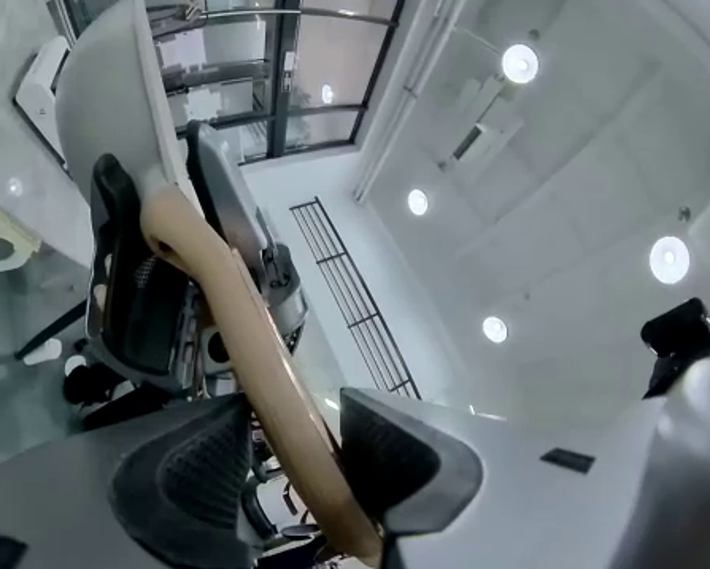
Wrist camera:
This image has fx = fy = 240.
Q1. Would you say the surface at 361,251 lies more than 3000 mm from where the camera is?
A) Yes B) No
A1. A) Yes

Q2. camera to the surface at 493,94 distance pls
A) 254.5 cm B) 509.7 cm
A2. A) 254.5 cm

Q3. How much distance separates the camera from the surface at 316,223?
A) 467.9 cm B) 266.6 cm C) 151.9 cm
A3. A) 467.9 cm

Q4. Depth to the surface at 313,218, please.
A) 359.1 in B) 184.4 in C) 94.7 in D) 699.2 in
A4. B) 184.4 in

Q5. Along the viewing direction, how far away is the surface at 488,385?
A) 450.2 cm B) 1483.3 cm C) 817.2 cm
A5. A) 450.2 cm

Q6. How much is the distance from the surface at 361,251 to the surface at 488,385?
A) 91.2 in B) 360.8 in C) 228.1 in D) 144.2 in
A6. D) 144.2 in

